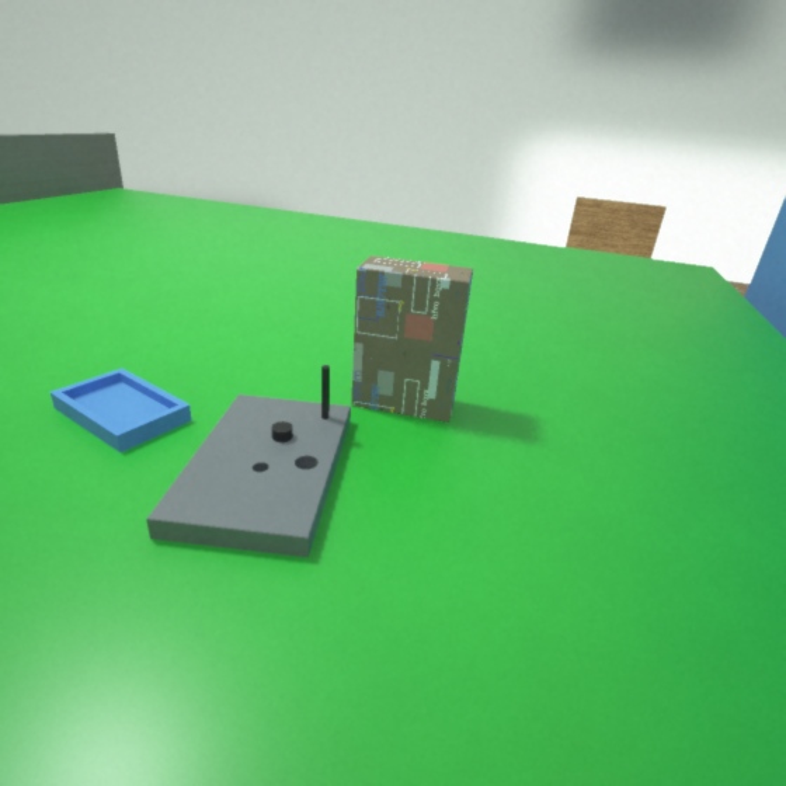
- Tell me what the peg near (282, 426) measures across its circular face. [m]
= 0.014
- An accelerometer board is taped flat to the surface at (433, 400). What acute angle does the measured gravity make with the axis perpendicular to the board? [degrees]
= 90
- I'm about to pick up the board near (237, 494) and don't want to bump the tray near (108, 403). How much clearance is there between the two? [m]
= 0.028
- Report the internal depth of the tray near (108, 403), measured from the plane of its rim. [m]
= 0.008
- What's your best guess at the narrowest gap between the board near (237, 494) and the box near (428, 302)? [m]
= 0.023
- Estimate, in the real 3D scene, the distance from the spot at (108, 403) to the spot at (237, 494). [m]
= 0.160
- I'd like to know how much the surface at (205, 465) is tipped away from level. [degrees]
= 0
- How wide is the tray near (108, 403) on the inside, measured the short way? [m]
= 0.044
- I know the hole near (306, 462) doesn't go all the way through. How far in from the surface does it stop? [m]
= 0.009
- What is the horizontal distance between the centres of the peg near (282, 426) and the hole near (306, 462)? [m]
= 0.033
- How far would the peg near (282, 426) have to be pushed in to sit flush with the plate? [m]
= 0.008
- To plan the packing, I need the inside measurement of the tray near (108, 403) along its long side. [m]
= 0.075
